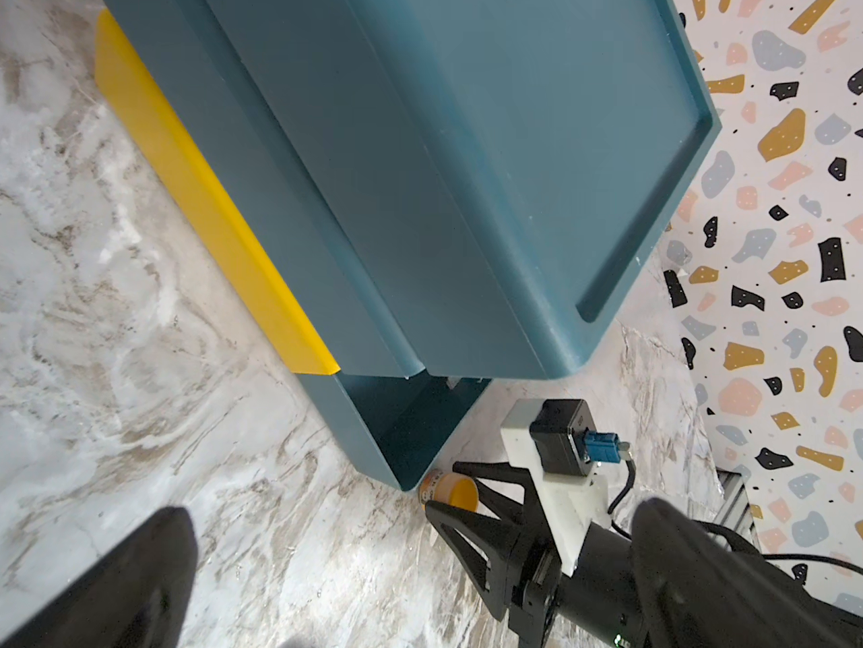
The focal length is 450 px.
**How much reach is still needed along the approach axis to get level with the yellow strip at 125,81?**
around 18.1 centimetres

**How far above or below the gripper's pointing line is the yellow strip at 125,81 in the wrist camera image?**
6.5 centimetres up

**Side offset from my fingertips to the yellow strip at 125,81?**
14.4 centimetres to the left

